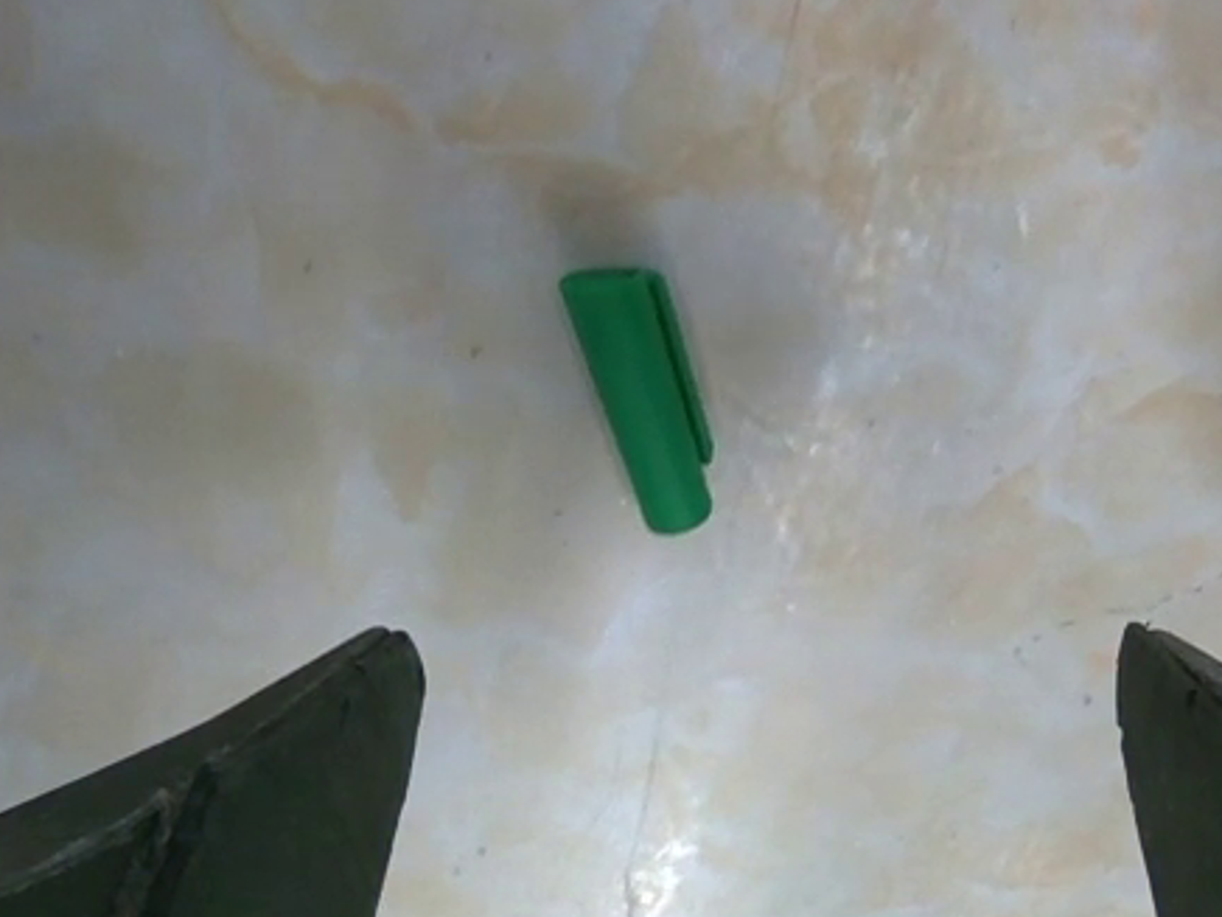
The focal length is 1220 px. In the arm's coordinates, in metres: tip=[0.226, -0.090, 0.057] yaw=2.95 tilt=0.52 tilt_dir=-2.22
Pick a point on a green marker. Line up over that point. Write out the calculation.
Green marker: pixel (623, 312)
Going straight down, the gripper lands at: (699, 522)
Error right in the picture ≈ -0.011 m
Error up in the picture ≈ 0.034 m
Picture right, in the arm's axes = (cos(yaw), sin(yaw)) = (cos(2.95), sin(2.95)) = (-0.982, 0.190)
Picture up, in the arm's axes = (-sin(yaw), cos(yaw)) = (-0.190, -0.982)
Move = error right · picture right + error up · picture up = -0.011 · (-0.982, 0.190) + 0.034 · (-0.190, -0.982) = (0.004, -0.035) m
Target = tip + move = (0.226, -0.090) + (0.004, -0.035) = (0.230, -0.125) m
Length of the move = √(0.004² + (-0.035)²) = 0.035 m
Lined up before moving (within 0.02 m)? 0.035 ≥ 0.02, so no
